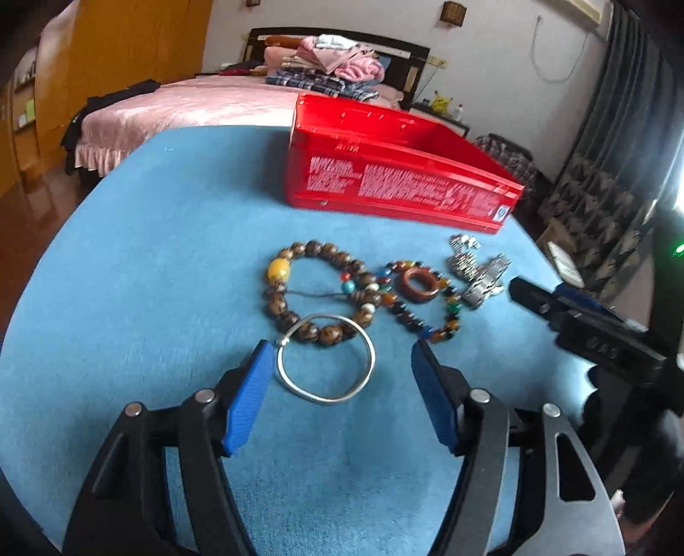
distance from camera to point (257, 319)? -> 137 millimeters
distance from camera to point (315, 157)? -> 183 millimeters
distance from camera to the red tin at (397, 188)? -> 213 millimeters
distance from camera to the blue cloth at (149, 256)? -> 146 millimeters
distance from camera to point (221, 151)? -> 278 millimeters
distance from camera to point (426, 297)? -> 168 millimeters
